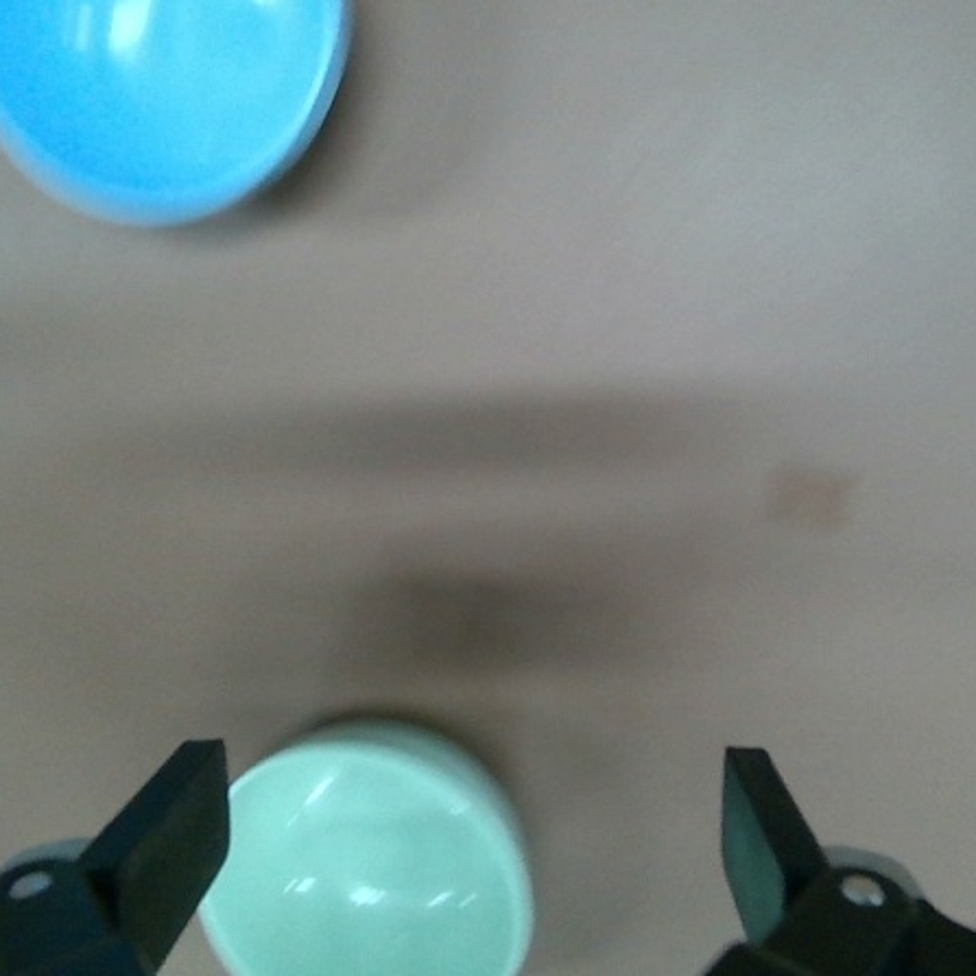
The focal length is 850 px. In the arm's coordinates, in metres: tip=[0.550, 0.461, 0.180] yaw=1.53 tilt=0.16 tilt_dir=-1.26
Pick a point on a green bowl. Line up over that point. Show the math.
Green bowl: pixel (374, 861)
Spot straight below the gripper: (574, 526)
Offset right in the picture ~ -0.083 m
Offset up in the picture ~ -0.144 m
Picture right, in the arm's axes = (cos(yaw), sin(yaw)) = (cos(1.53), sin(1.53)) = (0.041, 0.999)
Picture up, in the arm's axes = (-sin(yaw), cos(yaw)) = (-0.999, 0.041)
Move = offset right * picture right + offset up * picture up = -0.083 * (0.041, 0.999) + (-0.144) * (-0.999, 0.041) = (0.140, -0.089) m
Goal = tip + move = (0.550, 0.461) + (0.140, -0.089) = (0.690, 0.372) m
Distance to move = sqrt(0.140**2 + (-0.089)**2) = 0.166 m
Lined up already (within 0.02 m)? 0.166 >= 0.02, so no
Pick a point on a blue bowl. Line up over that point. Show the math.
Blue bowl: pixel (151, 68)
Spot straight below the gripper: (574, 526)
Offset right in the picture ~ -0.158 m
Offset up in the picture ~ 0.179 m
Picture right, in the arm's axes = (cos(yaw), sin(yaw)) = (cos(1.53), sin(1.53)) = (0.041, 0.999)
Picture up, in the arm's axes = (-sin(yaw), cos(yaw)) = (-0.999, 0.041)
Move = offset right * picture right + offset up * picture up = -0.158 * (0.041, 0.999) + 0.179 * (-0.999, 0.041) = (-0.185, -0.151) m
Goal = tip + move = (0.550, 0.461) + (-0.185, -0.151) = (0.365, 0.310) m
Distance to move = sqrt((-0.185)**2 + (-0.151)**2) = 0.239 m
Lined up already (within 0.02 m)? 0.239 >= 0.02, so no
